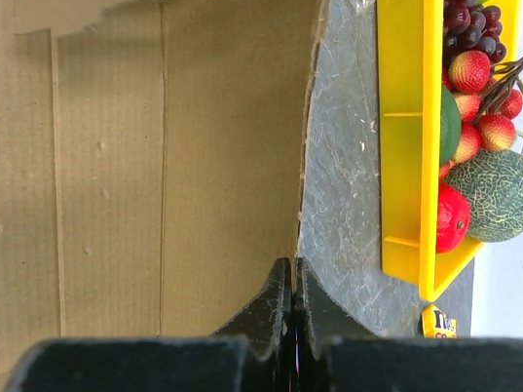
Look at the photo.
<question>In a straight line, how far is the cardboard at 149,128 from the fingertips, in cm? Tell me briefly.</question>
<answer>Distance from the fingertips to the cardboard at 149,128: 11.8 centimetres.</answer>
